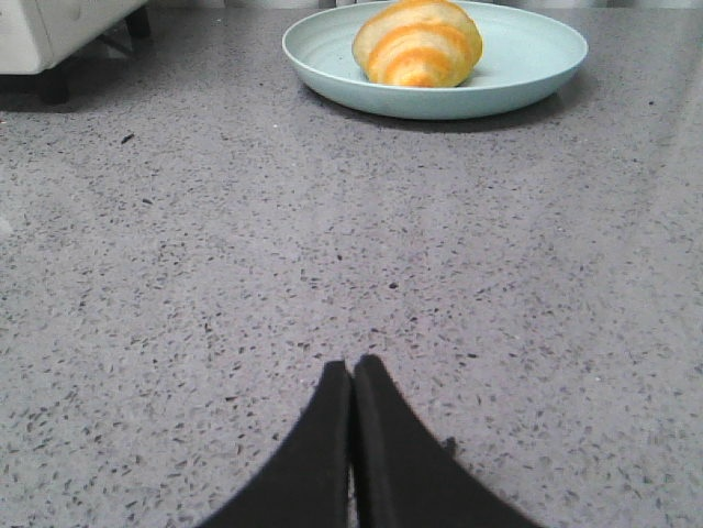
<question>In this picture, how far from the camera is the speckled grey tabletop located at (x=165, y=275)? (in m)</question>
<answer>around 0.21 m</answer>
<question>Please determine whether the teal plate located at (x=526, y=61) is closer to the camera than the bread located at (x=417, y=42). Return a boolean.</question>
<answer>false</answer>
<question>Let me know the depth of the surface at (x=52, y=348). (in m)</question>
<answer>around 0.18 m</answer>
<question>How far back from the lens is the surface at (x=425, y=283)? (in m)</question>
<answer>around 0.21 m</answer>
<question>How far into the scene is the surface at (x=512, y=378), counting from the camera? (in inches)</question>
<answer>around 7 in</answer>
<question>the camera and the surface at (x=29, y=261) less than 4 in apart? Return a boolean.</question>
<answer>false</answer>
